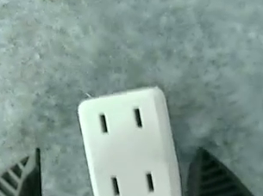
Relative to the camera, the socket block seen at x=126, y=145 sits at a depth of 13 centimeters.
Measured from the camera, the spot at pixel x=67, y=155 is 14 centimeters away.
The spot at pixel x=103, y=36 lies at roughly 15 centimeters from the camera.
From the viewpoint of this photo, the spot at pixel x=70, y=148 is 14 centimeters away.
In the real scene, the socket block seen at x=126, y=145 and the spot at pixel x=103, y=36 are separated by 4 centimeters, point to point.
